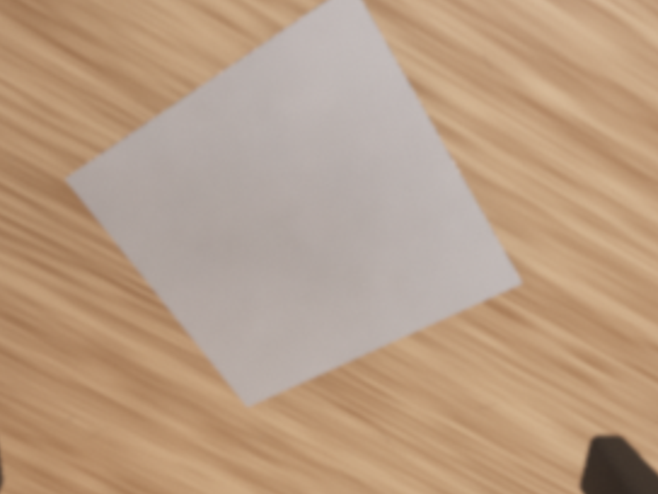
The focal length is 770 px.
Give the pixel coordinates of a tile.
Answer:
[298,207]

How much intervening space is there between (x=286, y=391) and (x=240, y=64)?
117 mm

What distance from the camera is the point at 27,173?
0.790 ft

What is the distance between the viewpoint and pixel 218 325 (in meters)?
0.260

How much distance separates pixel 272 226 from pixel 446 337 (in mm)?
70

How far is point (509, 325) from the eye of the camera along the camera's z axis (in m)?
0.260

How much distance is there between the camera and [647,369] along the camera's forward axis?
0.265m

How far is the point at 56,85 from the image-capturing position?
22.8 cm

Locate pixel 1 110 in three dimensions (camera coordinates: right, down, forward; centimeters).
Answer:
(-10.1, -4.2, 23.1)

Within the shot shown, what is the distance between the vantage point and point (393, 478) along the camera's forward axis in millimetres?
292

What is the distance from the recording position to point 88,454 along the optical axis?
0.295 metres

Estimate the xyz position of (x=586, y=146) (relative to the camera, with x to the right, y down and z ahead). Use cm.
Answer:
(7.1, -2.7, 23.2)

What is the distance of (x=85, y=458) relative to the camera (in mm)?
296
